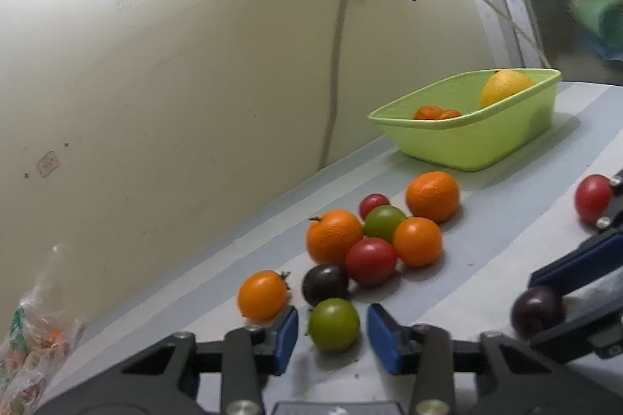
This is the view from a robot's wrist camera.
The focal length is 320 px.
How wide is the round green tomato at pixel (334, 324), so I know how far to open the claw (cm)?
2.6 cm
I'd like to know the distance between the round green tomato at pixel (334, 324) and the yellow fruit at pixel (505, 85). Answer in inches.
10.2 in
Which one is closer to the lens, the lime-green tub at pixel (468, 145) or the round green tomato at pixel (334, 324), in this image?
the round green tomato
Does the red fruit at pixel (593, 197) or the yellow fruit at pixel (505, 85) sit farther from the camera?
the yellow fruit
